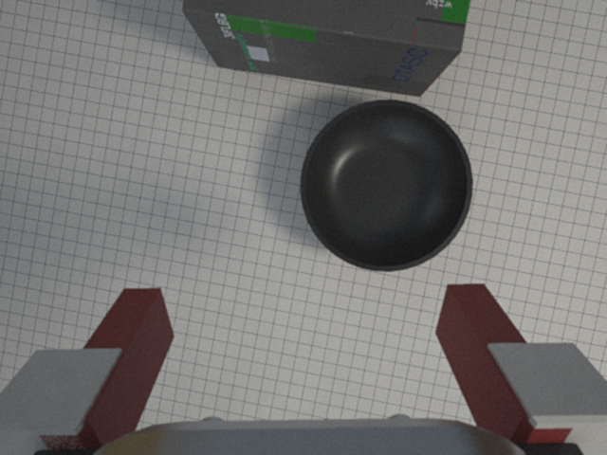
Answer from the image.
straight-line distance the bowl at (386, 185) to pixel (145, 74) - 16.0 centimetres.
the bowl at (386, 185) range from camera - 20.2 centimetres.
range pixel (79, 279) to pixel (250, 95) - 15.6 centimetres.
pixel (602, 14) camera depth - 19.9 centimetres.
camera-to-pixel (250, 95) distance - 20.7 centimetres.
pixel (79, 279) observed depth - 21.4 centimetres.
